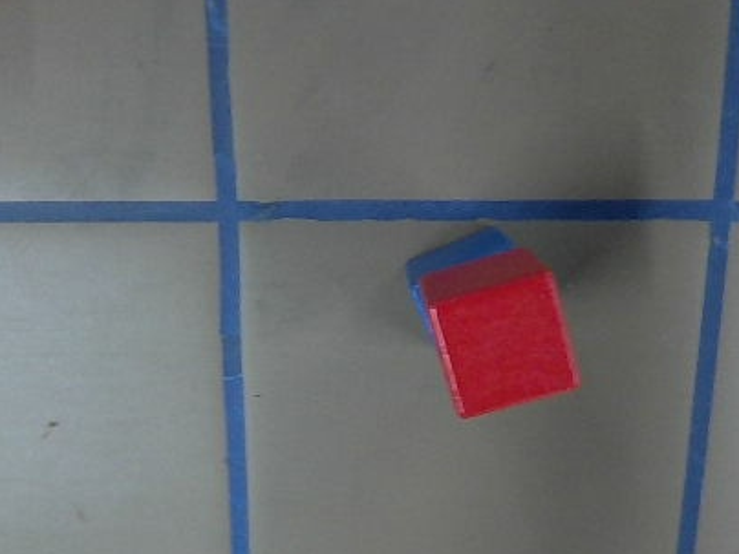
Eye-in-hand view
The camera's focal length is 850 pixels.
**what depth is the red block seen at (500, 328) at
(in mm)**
324 millimetres

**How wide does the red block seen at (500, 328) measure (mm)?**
49 millimetres

